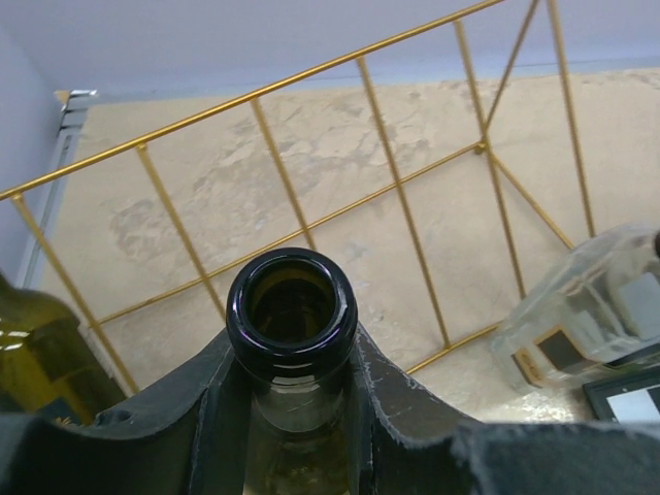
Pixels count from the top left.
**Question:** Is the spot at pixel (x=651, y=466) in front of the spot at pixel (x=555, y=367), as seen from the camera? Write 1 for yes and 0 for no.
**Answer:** 1

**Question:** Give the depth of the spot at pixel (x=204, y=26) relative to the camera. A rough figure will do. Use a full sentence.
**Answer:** The distance from the camera to the spot at pixel (x=204, y=26) comes out to 55 centimetres.

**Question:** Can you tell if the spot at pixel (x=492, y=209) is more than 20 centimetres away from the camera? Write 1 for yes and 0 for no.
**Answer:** 1

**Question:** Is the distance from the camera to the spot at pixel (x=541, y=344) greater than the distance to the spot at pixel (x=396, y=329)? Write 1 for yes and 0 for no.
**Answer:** 0

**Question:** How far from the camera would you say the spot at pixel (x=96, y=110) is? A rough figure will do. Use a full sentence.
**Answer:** From the look of it, the spot at pixel (x=96, y=110) is 61 centimetres from the camera.

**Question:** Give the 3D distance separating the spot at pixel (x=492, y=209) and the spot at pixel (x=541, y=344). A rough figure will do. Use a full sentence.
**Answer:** From the spot at pixel (x=492, y=209) to the spot at pixel (x=541, y=344) it is 21 centimetres.

